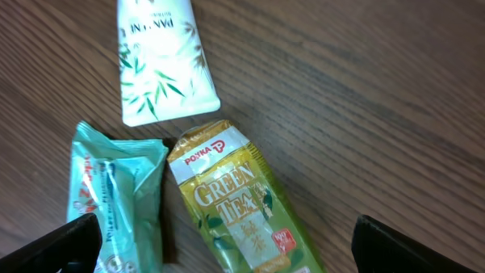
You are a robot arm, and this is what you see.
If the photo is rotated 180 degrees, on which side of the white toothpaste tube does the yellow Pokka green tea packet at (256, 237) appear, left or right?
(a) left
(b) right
a
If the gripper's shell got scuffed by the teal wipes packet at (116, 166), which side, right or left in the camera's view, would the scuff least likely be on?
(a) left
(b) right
b
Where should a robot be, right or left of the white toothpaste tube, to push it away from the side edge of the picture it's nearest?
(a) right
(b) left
b
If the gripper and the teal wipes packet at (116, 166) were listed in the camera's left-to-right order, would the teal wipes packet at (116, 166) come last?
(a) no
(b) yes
a
